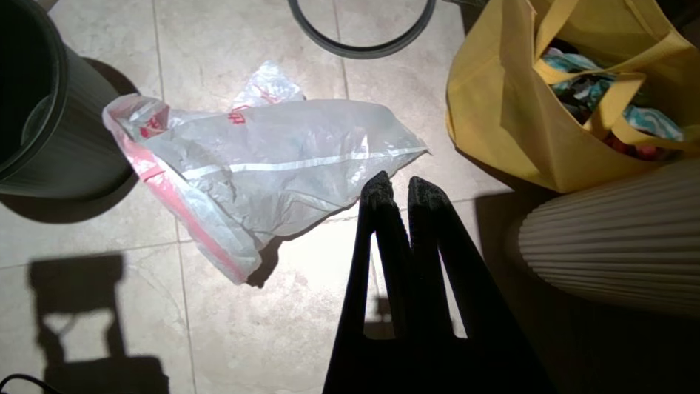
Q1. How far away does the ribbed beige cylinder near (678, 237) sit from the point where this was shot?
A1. 349 mm

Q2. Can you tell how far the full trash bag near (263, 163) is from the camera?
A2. 628 mm

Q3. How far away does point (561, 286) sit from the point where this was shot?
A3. 632 mm

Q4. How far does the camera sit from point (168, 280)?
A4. 770 mm

